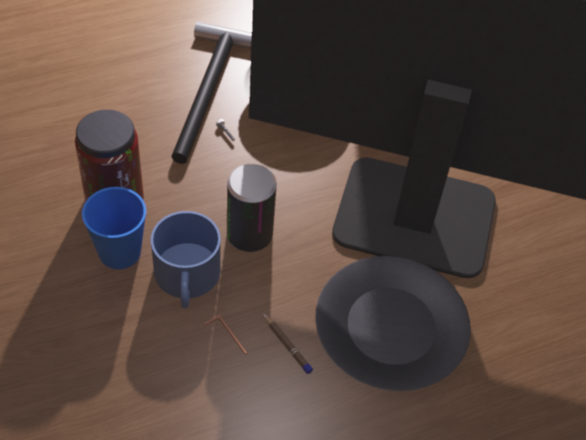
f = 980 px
### Does the gap between the lens and the jar at column 108, row 152 exceed 190 centimetres?
a. No
b. Yes
a

### What's the camera's distance to the hex key at column 228, row 330?
a. 130 centimetres
b. 64 centimetres
c. 31 centimetres
a

### Of the point at column 480, row 404 and the hammer at column 208, row 81, is the latter farther from the camera?
a. No
b. Yes
b

### Let me know the depth of the mug at column 186, row 248.
a. 930 centimetres
b. 492 centimetres
c. 138 centimetres
d. 260 centimetres
c

### Checking: how far is the hex key at column 228, row 330 from the hammer at column 208, row 81?
a. 63 centimetres
b. 44 centimetres
c. 30 centimetres
d. 90 centimetres
b

### Distance from the mug at column 186, row 248 to the point at column 480, row 404?
a. 26 centimetres
b. 78 centimetres
c. 45 centimetres
c

### What's the depth of the point at column 204, row 81 in this frame?
a. 71 centimetres
b. 154 centimetres
b

